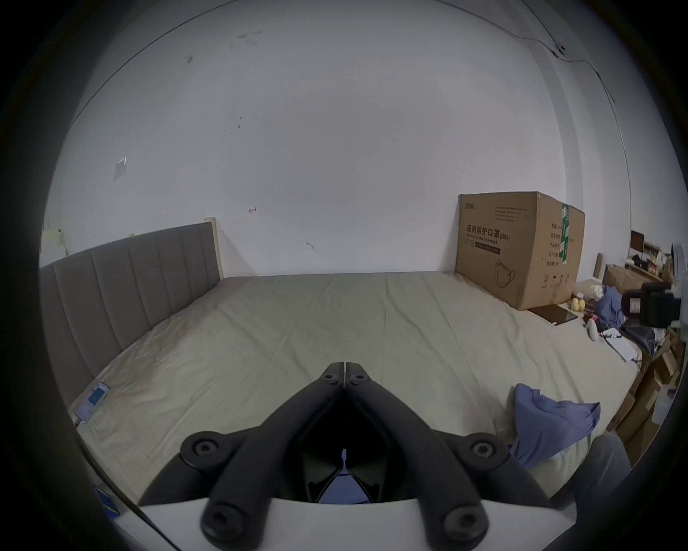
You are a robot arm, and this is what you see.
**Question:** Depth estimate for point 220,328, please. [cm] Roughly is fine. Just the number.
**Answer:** 57

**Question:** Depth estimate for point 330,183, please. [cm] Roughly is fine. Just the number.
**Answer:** 103

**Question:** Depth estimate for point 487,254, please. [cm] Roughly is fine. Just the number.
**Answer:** 87

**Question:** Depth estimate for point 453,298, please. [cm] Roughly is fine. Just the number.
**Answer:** 78

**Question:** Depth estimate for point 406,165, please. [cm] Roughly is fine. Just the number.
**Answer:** 101

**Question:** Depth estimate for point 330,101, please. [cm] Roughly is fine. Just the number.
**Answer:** 87

